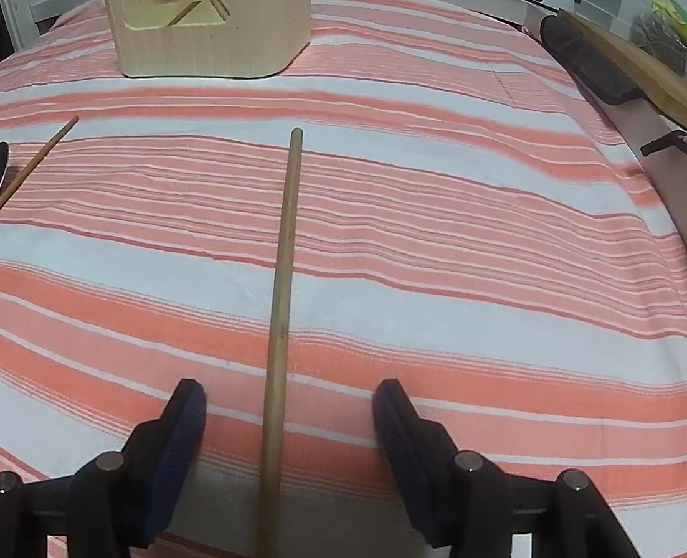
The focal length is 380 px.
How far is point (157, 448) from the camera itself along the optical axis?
0.247ft

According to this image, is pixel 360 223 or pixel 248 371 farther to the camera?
pixel 360 223

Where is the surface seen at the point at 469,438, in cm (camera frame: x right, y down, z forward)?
(4.4, 5.3, 11.8)

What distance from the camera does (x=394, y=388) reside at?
11.1 centimetres

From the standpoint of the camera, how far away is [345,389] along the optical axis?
125 millimetres

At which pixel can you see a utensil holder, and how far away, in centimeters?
(213, 17), 22.0 centimeters

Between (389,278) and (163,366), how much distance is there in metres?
0.093

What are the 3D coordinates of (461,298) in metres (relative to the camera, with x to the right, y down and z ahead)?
(0.049, 0.008, 0.151)

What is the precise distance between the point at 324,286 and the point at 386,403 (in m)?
0.057

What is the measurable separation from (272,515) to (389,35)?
422mm

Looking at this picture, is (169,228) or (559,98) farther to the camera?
(559,98)

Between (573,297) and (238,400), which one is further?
(573,297)

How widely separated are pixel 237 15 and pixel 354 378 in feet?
0.826

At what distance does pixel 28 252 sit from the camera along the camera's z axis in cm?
14.3

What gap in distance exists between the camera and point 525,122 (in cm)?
24.8

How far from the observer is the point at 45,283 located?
0.134 metres

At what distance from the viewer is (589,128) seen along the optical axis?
0.859ft

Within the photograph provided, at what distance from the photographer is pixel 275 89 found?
24.8 centimetres
